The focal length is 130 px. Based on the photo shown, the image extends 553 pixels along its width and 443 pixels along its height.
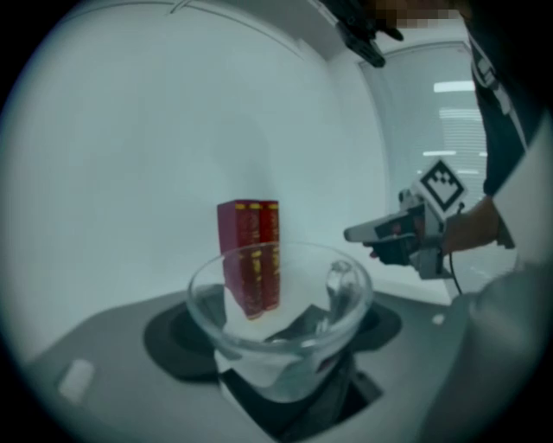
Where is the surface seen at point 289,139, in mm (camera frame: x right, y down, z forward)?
(60, -360, 522)

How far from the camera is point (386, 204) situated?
2.402 feet

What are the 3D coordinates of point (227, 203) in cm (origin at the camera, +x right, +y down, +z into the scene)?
(-10.5, -3.7, 27.0)

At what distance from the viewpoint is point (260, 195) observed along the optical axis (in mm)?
450

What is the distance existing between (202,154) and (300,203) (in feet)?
1.402

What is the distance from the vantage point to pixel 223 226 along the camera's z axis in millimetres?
308

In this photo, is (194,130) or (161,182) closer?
(161,182)

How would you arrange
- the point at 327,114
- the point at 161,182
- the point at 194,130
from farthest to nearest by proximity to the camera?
the point at 327,114 → the point at 194,130 → the point at 161,182

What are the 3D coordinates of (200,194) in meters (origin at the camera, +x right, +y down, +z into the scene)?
(-0.211, -0.074, 0.327)

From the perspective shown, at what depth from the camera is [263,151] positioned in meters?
0.444

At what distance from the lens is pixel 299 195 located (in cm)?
57.6

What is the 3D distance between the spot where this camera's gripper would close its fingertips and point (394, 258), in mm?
195

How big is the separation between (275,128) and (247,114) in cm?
12.7

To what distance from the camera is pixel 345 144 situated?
0.893 meters

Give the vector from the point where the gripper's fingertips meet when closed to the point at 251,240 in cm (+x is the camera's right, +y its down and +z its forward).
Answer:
(-5.6, -1.6, 14.2)

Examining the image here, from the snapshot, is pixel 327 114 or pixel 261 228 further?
pixel 327 114

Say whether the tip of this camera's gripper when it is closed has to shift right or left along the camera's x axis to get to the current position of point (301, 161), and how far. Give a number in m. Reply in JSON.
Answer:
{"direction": "right", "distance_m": 0.113}

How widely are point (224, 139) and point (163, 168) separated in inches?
7.73

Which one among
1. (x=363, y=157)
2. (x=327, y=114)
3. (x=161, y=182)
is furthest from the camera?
(x=363, y=157)

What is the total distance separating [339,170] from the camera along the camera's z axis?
81.9 centimetres

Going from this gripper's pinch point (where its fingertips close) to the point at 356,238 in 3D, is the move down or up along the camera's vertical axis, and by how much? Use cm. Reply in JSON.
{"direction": "up", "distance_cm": 2.6}

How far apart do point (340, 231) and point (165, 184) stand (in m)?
0.954

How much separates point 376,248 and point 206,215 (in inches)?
15.86

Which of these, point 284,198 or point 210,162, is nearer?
point 210,162

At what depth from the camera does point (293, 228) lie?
1.846ft

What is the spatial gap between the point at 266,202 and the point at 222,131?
295mm

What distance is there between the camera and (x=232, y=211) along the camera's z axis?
248 millimetres
